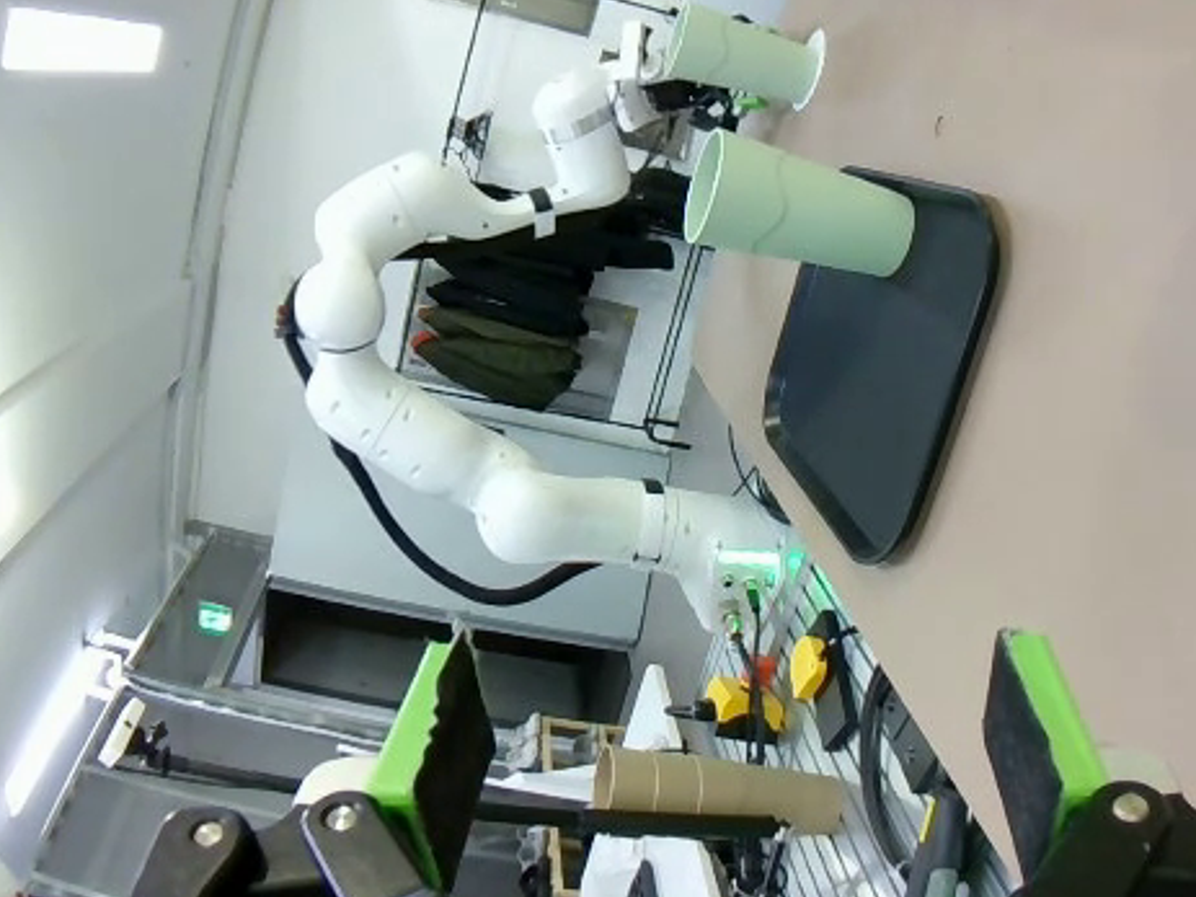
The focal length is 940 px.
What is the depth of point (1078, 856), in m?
0.085
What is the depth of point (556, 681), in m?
4.959
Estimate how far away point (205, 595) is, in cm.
414.9
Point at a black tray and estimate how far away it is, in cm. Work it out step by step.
Location: (871, 368)
Edge pixels: (825, 518), (928, 185)
Span in the image = √((928 - 825)² + (518 - 185)²) = 349 px
True span ≈ 26.3 cm
Distance = focal length · true span / span in the image = 940 · 26.3 / 349 = 70.8 cm
